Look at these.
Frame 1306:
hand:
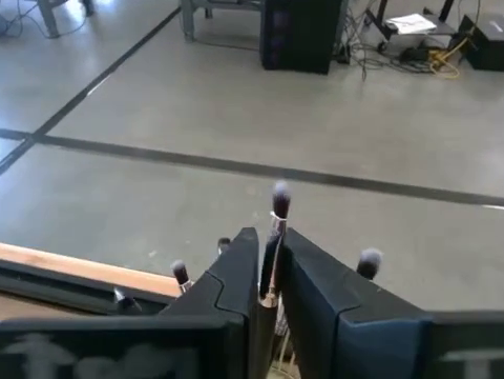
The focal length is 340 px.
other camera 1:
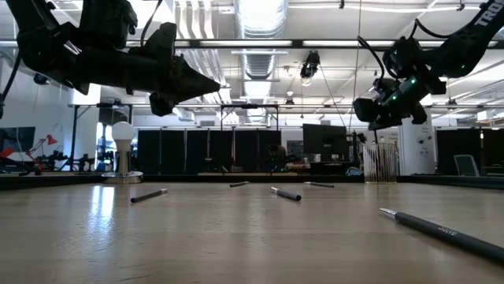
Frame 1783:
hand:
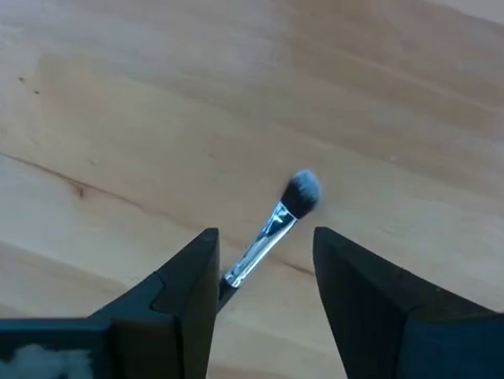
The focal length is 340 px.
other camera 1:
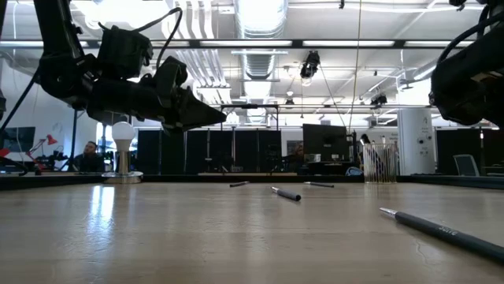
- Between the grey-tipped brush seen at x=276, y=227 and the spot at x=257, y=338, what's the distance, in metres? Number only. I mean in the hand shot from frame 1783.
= 0.06
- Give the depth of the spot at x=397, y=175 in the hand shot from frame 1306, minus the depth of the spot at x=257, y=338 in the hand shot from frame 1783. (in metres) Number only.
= 1.48
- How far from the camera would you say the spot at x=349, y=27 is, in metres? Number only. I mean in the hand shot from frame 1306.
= 2.57
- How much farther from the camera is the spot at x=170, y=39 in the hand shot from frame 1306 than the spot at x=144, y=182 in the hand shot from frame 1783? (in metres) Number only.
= 2.58
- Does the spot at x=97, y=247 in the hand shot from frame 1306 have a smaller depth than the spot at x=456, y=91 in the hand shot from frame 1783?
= Nope.
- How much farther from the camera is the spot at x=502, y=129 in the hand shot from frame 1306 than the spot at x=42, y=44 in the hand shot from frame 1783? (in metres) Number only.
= 1.81
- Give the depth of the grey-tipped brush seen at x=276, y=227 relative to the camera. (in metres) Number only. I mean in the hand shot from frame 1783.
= 0.13
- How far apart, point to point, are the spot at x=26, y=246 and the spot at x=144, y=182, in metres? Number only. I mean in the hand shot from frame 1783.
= 0.08
